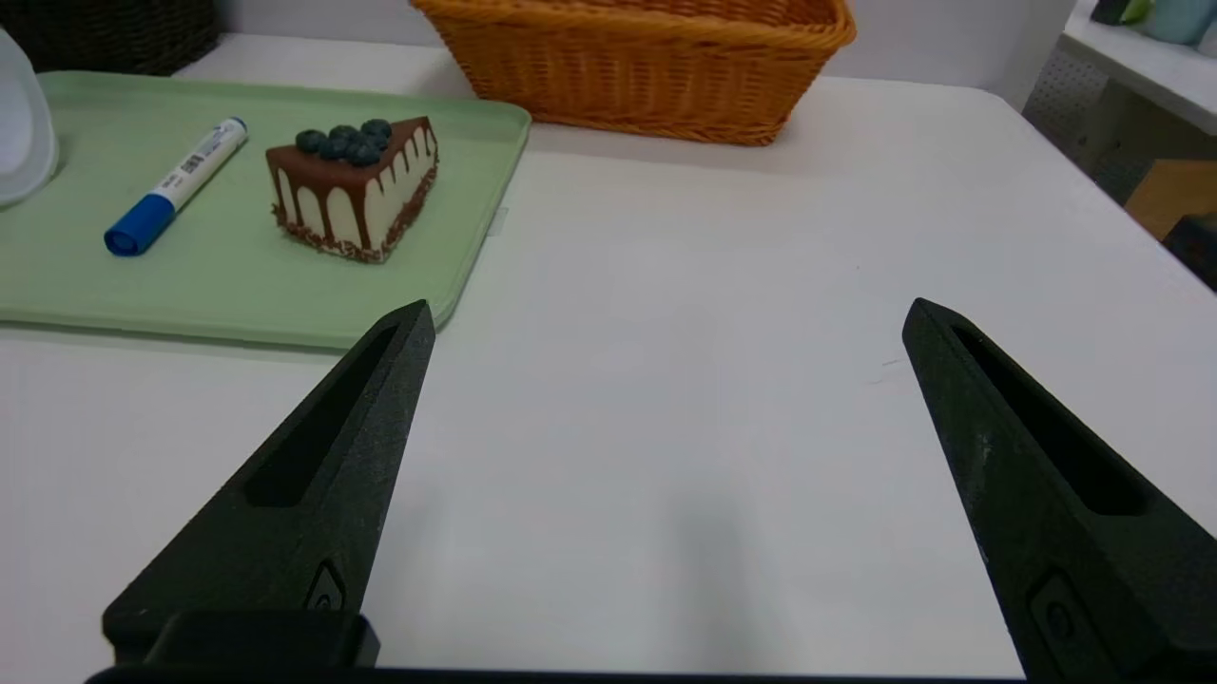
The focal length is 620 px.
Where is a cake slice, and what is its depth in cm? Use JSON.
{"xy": [353, 188], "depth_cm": 28.9}
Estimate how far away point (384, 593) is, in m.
0.191
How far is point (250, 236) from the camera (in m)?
0.330
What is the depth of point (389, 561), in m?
0.199
